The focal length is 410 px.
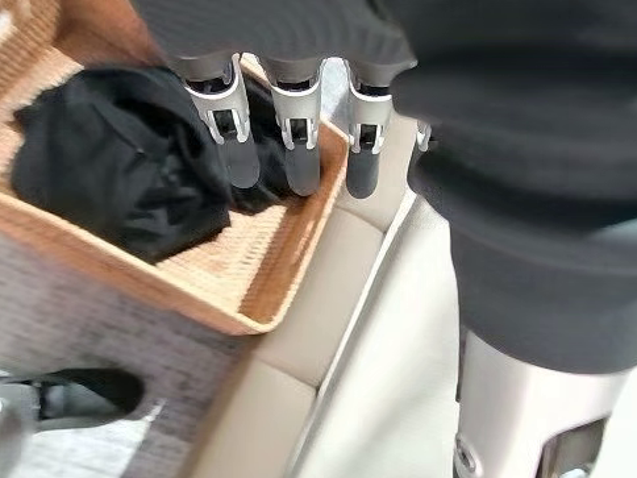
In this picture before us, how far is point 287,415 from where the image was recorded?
0.40m

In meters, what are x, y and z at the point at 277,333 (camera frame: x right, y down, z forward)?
(-0.044, 0.101, 0.428)

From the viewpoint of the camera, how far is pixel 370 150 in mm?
172

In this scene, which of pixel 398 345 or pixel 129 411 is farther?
pixel 129 411

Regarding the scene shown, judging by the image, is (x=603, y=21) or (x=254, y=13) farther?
(x=254, y=13)

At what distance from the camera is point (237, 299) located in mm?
530

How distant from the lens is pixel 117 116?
1.393 feet

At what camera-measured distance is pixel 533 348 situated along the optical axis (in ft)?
0.20

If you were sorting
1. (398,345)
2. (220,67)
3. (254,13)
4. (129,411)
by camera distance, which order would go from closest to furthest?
(254,13) → (220,67) → (398,345) → (129,411)

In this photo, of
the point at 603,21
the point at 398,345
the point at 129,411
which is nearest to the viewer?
the point at 603,21

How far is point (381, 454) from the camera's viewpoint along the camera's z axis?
324 mm

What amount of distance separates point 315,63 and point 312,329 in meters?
0.33

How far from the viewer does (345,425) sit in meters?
0.35

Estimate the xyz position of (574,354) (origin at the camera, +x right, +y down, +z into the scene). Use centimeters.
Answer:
(3.8, 1.7, 6.0)

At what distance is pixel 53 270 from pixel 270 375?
32.3 centimetres

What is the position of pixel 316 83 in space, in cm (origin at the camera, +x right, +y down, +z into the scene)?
(-0.1, -5.7, 15.8)

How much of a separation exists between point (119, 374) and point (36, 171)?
0.869ft

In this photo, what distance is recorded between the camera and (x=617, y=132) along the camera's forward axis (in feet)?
0.15

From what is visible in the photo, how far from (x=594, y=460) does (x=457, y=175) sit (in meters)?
0.06

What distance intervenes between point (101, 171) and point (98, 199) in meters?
0.03

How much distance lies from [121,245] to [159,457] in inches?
11.12

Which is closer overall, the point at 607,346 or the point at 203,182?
the point at 607,346

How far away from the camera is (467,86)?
54 mm
